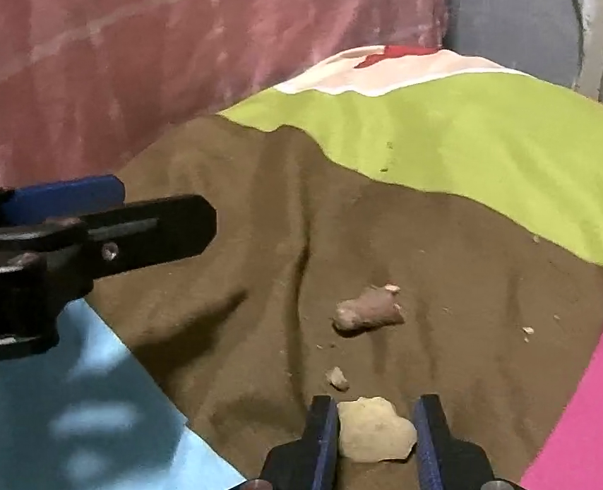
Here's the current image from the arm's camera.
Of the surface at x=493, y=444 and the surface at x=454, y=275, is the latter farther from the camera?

yep

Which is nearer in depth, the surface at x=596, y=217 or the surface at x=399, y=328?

surface at x=399, y=328

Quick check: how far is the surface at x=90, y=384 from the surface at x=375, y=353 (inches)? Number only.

3.9

